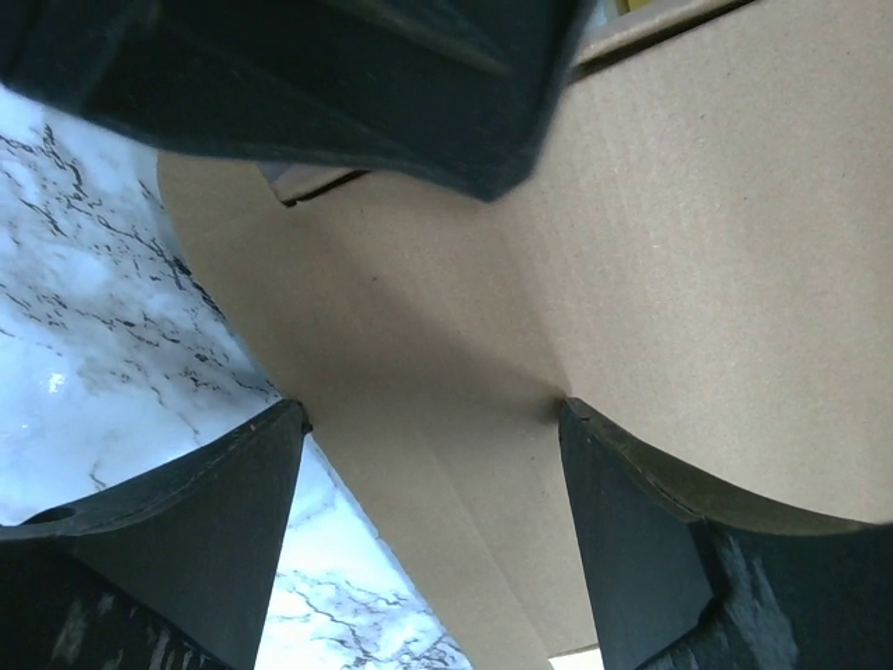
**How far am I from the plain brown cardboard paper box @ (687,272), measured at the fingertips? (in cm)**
Around 7.4 cm to the plain brown cardboard paper box @ (687,272).

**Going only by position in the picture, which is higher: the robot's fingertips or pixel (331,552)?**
In the picture, the robot's fingertips appear higher than pixel (331,552).

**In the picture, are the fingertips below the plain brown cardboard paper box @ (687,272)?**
Yes.

